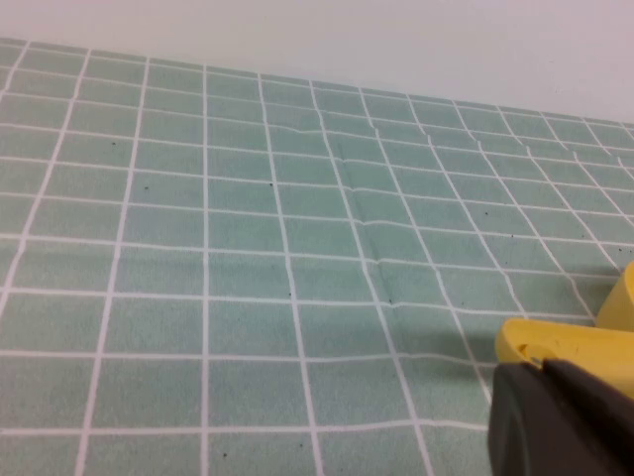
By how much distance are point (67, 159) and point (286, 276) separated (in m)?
0.17

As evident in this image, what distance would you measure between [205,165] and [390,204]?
0.444 feet

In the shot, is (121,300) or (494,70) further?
(494,70)

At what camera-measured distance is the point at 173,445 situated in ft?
0.83

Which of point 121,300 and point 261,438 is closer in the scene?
point 261,438

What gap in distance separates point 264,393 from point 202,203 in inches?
5.93

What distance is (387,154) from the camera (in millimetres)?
491

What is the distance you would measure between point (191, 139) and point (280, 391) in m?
0.23

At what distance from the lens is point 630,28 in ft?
1.87

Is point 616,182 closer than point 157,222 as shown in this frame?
No

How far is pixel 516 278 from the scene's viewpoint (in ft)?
1.29

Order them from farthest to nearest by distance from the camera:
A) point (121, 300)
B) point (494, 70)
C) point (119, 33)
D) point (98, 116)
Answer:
1. point (494, 70)
2. point (119, 33)
3. point (98, 116)
4. point (121, 300)

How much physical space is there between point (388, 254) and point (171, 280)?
0.456ft

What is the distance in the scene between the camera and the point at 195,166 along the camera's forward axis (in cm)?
41.9

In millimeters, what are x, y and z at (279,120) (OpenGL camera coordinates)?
(-28, 104, -496)

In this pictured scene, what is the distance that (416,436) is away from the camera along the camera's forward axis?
0.28m

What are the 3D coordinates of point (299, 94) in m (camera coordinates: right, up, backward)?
(-0.013, 0.137, -0.541)

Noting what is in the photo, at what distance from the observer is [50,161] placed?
0.39m

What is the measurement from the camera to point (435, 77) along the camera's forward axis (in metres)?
0.58

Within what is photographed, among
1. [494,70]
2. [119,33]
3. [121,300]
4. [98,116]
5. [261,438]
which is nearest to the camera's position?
[261,438]

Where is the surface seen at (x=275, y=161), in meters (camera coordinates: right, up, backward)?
(-0.028, 0.064, -0.447)

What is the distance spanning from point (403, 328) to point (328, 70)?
1.020 feet

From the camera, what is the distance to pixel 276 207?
15.79 inches
